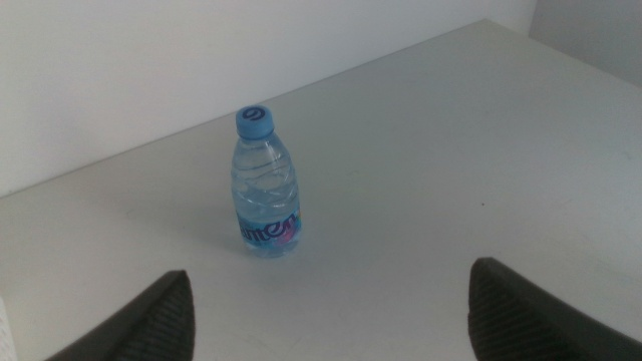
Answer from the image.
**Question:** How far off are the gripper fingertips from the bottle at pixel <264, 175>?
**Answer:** 29.6 centimeters in a straight line.

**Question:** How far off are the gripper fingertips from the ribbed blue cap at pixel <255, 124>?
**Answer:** 28.1 centimeters in a straight line.

